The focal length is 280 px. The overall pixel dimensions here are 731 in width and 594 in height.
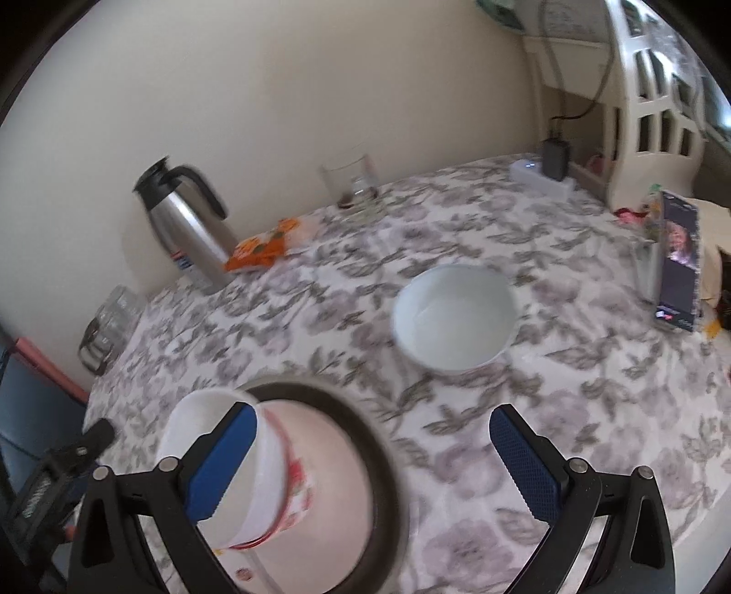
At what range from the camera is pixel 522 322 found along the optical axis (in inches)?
10.34

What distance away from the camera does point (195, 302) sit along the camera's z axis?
49.5cm

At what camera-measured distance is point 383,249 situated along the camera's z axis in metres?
0.393

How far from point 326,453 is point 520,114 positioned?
27.56 inches

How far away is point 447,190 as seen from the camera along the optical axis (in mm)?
441

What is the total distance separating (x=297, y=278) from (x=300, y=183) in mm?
241

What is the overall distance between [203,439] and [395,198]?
483 millimetres

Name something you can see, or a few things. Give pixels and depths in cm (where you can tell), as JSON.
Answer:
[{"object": "thermos jug", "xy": [188, 224], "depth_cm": 38.9}, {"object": "orange packets", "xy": [263, 249], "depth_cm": 44.7}, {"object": "drinking glass", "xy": [352, 183]}, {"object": "plain white bowl", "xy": [455, 320], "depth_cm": 27.0}]

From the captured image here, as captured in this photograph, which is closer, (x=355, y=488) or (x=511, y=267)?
(x=355, y=488)

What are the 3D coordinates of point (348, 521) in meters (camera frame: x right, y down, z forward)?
(-0.016, 0.139, 0.160)

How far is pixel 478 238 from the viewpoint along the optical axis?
350 mm

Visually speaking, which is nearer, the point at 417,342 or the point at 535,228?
the point at 417,342

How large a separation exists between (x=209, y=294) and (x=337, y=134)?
0.401 meters

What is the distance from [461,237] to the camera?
361mm

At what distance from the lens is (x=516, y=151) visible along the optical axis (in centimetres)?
49.0

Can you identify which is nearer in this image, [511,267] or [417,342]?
[417,342]

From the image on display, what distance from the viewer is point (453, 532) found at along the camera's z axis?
0.573 ft

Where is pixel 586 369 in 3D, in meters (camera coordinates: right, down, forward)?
(0.208, 0.045, 0.210)
